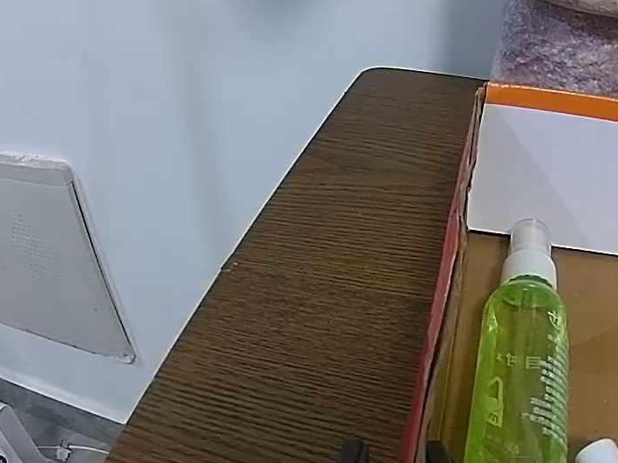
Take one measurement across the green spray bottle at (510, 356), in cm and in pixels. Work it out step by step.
Real size ≈ 3.1 cm
Edges: (478, 352), (567, 364)
Apparent size = √((567 - 478)² + (364 - 352)²) = 90 px
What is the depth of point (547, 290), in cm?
23.6
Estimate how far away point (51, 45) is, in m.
0.54
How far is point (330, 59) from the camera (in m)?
0.48
